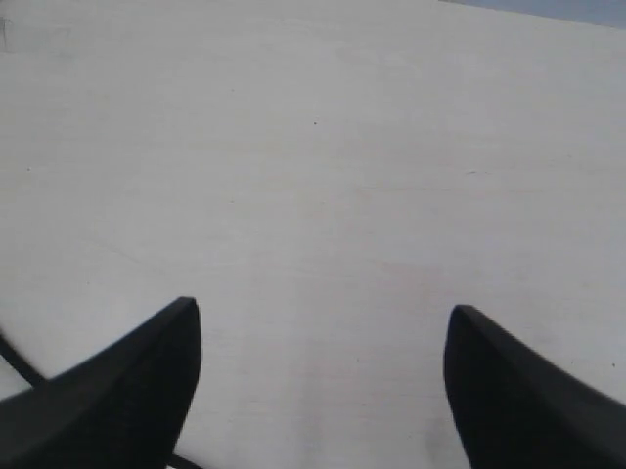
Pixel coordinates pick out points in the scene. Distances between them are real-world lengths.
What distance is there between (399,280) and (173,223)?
0.161 metres

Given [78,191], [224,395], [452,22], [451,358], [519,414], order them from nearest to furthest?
[519,414] → [451,358] → [224,395] → [78,191] → [452,22]

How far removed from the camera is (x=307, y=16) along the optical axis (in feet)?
1.390

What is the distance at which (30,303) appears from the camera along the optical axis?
29.5 centimetres

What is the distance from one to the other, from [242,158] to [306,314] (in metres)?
0.124

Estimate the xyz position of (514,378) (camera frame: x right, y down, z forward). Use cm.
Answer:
(3.5, 2.8, 8.5)

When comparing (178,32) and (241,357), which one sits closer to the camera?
(241,357)

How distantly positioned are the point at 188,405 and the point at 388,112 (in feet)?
1.057

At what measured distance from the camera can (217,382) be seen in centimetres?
29.3

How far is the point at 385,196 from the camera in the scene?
0.362m

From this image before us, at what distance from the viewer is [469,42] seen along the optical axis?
439 millimetres

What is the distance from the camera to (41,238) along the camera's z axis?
12.29 inches

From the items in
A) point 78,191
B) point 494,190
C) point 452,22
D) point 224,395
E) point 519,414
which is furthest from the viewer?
point 452,22

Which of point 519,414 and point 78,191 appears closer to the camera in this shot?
point 519,414

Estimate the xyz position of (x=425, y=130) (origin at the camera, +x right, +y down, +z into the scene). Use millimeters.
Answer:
(92, -70, 393)

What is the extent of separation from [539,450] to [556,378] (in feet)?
0.045

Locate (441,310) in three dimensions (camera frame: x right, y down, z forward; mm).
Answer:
(89, 65, 332)

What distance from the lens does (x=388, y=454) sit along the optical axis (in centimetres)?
29.0

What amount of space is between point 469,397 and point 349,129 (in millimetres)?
298

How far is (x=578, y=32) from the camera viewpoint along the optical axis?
1.528 feet

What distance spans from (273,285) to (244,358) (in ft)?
0.163

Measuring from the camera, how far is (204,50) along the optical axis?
0.392m
